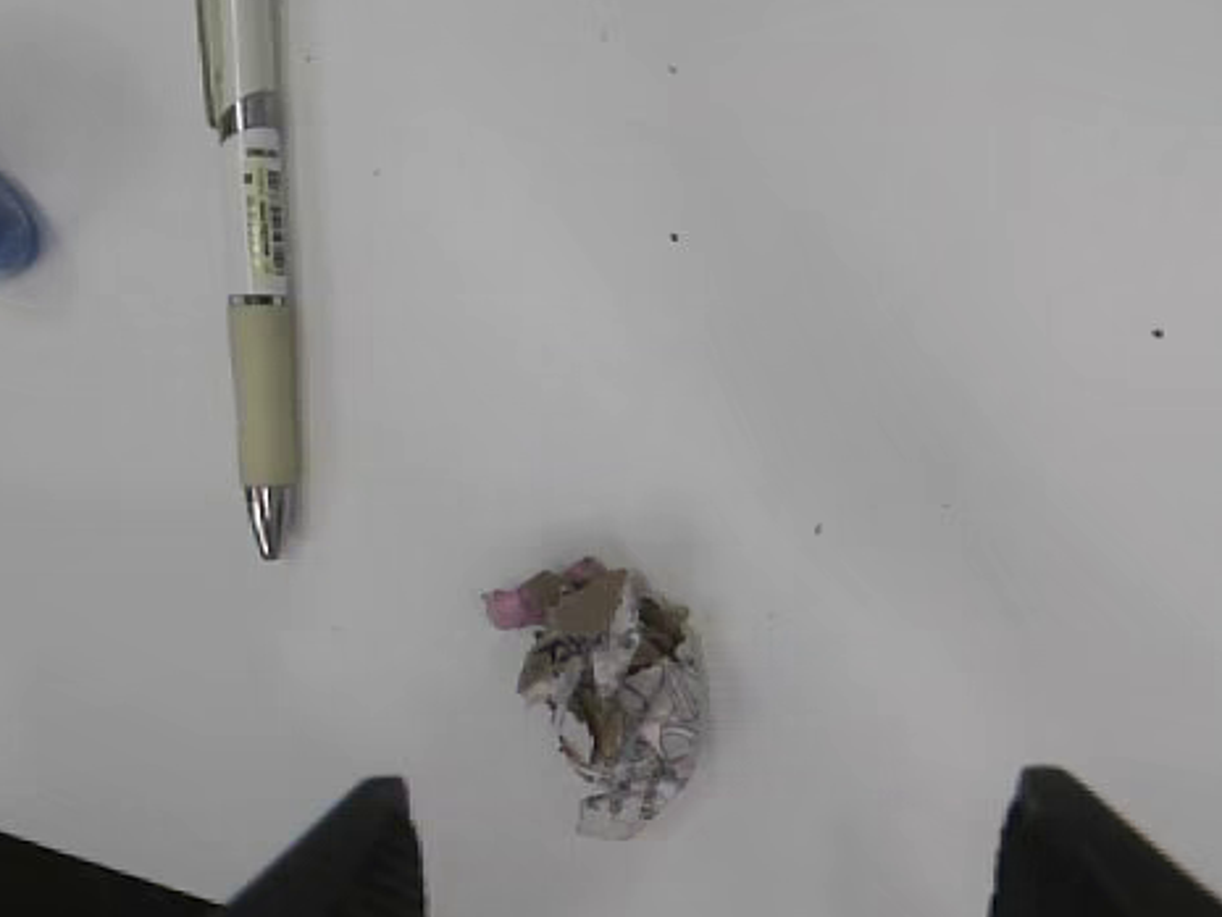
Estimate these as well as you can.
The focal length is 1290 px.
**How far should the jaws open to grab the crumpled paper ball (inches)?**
1.4

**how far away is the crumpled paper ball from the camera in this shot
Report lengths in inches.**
10.5

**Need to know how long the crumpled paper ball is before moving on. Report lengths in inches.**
2.1

